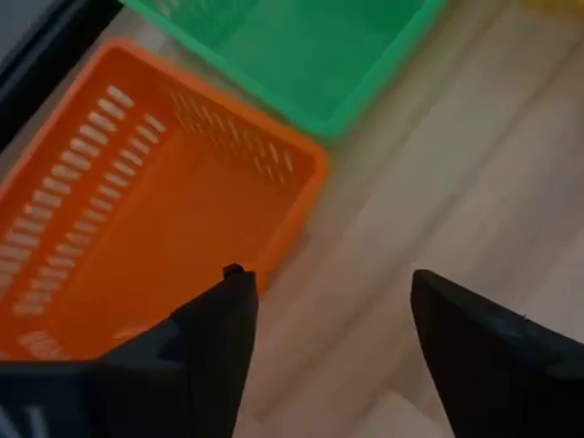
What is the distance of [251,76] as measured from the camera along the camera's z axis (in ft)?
0.696

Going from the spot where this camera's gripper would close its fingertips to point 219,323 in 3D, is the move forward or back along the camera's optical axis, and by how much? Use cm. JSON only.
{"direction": "back", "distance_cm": 3.6}

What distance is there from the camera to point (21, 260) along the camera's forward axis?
18.9cm

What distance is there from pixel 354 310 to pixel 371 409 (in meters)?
0.042

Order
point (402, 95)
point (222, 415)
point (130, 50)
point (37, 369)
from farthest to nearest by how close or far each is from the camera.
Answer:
point (402, 95)
point (130, 50)
point (222, 415)
point (37, 369)

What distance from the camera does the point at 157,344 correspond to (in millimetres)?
65

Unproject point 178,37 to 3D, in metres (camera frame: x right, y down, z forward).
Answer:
(-0.046, -0.074, 0.163)

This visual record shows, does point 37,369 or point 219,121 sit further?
point 219,121

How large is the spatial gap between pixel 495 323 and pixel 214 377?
53mm

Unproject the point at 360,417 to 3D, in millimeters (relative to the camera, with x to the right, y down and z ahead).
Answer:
(30, 86, 169)

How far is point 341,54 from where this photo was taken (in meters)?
0.203

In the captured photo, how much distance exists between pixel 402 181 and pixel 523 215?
55mm

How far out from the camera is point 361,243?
0.598ft

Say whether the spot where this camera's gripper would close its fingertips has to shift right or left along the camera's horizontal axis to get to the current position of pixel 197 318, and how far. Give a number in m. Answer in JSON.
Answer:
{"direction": "left", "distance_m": 0.032}

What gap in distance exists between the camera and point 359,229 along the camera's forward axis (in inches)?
7.24

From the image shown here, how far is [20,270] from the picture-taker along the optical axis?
0.625ft

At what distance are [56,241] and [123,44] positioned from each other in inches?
3.97

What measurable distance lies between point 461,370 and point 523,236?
0.113 meters

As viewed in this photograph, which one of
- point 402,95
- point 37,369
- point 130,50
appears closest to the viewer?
point 37,369

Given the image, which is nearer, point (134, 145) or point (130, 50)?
point (130, 50)

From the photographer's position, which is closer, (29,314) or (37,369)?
(37,369)

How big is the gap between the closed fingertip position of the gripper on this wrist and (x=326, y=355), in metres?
0.079

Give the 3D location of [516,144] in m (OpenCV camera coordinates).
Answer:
(0.103, -0.034, 0.176)

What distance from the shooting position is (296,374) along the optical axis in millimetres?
178

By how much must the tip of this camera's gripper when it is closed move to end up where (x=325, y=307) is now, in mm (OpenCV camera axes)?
(1, 21, 72)

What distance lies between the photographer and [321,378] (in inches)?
6.89

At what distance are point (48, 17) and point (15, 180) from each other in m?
0.129
